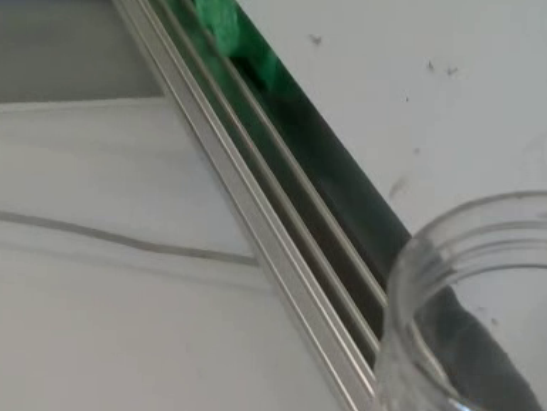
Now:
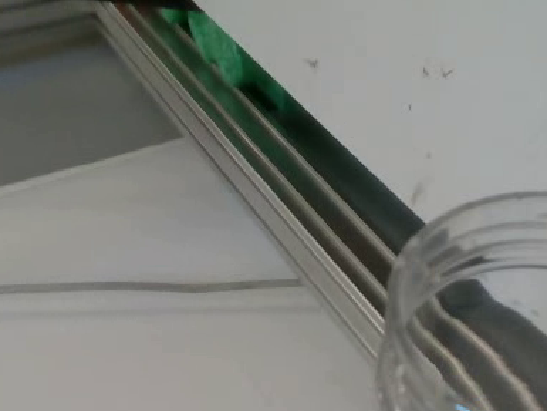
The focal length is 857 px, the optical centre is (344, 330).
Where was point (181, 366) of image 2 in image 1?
[119, 322]
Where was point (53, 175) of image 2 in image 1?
[22, 106]
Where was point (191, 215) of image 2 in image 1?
[157, 175]
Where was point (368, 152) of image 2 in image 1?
[355, 139]
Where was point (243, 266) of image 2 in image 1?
[201, 236]
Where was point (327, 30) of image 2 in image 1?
[338, 9]
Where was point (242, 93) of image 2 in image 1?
[232, 64]
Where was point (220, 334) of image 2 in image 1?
[166, 299]
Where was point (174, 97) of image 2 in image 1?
[162, 54]
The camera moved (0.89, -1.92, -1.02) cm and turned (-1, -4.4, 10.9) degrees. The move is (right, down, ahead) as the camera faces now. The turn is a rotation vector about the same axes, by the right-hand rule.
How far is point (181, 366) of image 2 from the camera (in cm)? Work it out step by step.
Same point in image 1: (119, 322)
Lens distortion: small
With the camera's turn undone = (119, 322) rotated by (1, 4.4, -10.9) degrees = (189, 343)
Shift in y = 343 − 366 = -23 px
Pixels from centre = 343 − 330 = 13 px
Depth = (focal length × move down − pixels from centre × move ahead) ÷ shift = (857 × (-1.92) − 13 × (-1.02)) ÷ (-23) = (-1645.44 − (-13.26)) ÷ (-23) = -1632.18 ÷ (-23) = 71.0 cm
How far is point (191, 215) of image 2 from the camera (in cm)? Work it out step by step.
Same point in image 1: (157, 175)
Lens distortion: small
With the camera's turn undone = (157, 175) rotated by (1, 4.4, -10.9) degrees = (197, 194)
Shift in y = 194 − 215 = -21 px
Pixels from centre = 194 − 330 = -136 px
Depth = (focal length × move down − pixels from centre × move ahead) ÷ shift = (857 × (-1.92) − (-136) × (-1.02)) ÷ (-21) = (-1645.44 − 138.72) ÷ (-21) = -1784.16 ÷ (-21) = 85.0 cm
